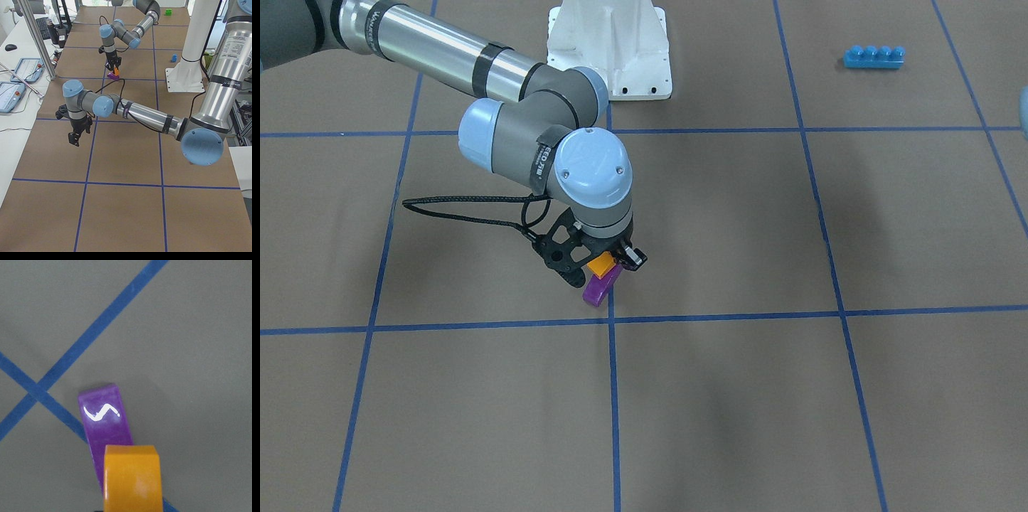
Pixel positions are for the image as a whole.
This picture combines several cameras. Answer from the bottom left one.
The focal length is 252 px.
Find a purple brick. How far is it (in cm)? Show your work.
Location: (104, 419)
Opposite edges: (87, 440), (129, 430)
Span in pixels = sqrt((129 - 87)**2 + (440 - 430)**2) = 43 px
Physical span ~ 3.1 cm
Distance from the camera = focal length * physical span / span in pixels = 252 * 3.1 / 43 = 18.2 cm
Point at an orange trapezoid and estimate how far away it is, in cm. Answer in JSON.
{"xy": [132, 481], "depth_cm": 13.8}
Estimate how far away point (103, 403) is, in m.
0.180
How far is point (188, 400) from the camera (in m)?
0.207
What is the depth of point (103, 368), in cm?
19.9
